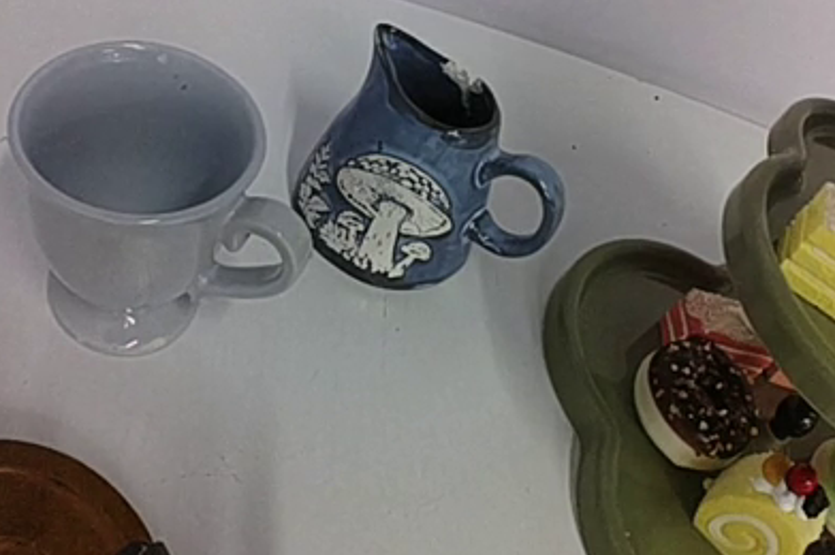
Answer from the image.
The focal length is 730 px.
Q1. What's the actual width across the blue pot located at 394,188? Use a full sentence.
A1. Side to side, the width of the blue pot located at 394,188 is about 0.110m.

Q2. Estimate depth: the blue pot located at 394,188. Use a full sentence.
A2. The image puts the blue pot located at 394,188 at a depth of 0.310m.

